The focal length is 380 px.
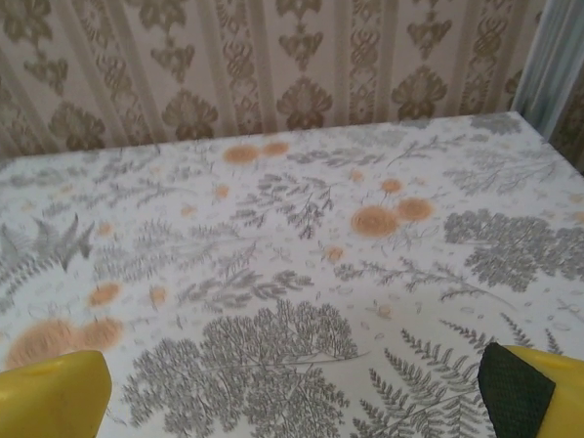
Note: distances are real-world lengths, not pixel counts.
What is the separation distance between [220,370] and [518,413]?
20.7 cm

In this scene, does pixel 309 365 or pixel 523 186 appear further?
pixel 523 186

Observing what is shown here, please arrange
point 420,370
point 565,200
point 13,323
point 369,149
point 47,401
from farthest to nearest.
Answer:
point 369,149, point 565,200, point 13,323, point 420,370, point 47,401

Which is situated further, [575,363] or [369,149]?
[369,149]

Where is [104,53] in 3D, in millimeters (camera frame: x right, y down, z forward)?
(-204, -180, 411)

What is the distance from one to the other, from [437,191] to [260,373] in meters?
0.238

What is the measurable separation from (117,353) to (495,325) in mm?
265

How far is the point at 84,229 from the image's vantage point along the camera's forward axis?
0.366m

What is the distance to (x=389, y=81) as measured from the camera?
452 millimetres

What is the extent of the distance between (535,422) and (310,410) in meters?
0.177

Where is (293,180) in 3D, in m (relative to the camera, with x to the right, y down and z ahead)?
(0.002, -0.040, 0.397)

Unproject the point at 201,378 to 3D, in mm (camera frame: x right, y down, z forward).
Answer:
(-59, 105, 250)

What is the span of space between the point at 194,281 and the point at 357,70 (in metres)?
0.302

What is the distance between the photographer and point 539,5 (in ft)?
1.336

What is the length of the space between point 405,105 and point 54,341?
1.437 feet

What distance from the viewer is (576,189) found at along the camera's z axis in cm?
35.4

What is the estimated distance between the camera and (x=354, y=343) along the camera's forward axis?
0.260 m

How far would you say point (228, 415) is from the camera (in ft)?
0.760

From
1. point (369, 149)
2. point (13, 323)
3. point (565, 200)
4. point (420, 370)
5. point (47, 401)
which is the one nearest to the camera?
point (47, 401)

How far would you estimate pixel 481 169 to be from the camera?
1.270ft

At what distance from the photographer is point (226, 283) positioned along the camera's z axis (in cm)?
30.6

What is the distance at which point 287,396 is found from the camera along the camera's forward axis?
0.237 meters

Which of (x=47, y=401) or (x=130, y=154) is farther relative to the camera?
(x=130, y=154)
